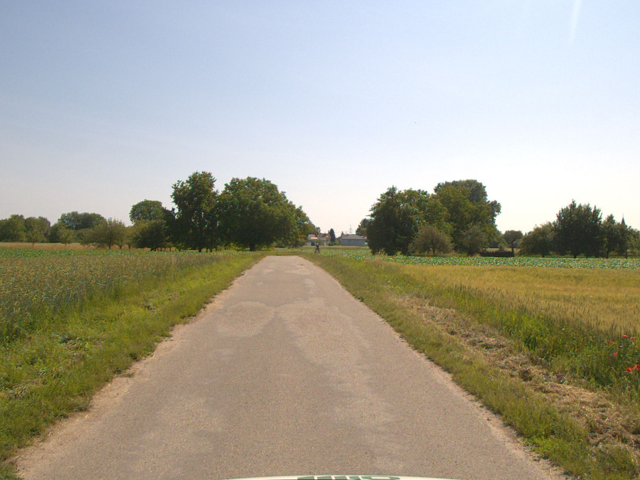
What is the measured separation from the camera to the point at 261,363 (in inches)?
306

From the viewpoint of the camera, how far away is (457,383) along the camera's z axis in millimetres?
7014

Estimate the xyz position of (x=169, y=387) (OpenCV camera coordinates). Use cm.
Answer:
(-157, 147, 674)

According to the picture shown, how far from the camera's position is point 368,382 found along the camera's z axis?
685cm

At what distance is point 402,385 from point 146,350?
3574 mm

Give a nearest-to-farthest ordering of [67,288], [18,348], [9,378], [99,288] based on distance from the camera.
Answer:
[9,378] → [18,348] → [67,288] → [99,288]

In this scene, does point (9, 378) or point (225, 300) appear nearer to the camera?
point (9, 378)

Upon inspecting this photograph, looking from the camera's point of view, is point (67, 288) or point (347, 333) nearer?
point (347, 333)

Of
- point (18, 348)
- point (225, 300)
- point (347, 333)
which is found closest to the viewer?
point (18, 348)

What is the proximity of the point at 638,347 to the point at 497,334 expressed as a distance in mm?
2759

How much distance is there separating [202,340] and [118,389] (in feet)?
9.96

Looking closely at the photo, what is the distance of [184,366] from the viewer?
25.1 feet

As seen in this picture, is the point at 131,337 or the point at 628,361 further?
the point at 131,337

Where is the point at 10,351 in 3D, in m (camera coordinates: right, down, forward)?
(-3.65, 1.26, 7.61)

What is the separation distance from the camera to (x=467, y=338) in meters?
9.63

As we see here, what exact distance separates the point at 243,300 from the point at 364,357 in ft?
25.1

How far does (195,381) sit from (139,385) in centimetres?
59

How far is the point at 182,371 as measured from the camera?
24.3ft

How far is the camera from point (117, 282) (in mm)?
14303

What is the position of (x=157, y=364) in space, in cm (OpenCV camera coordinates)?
(-196, 143, 779)

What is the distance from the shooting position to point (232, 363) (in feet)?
25.6

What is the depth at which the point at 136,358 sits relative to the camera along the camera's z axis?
8.00 m

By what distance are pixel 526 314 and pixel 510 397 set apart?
178 inches
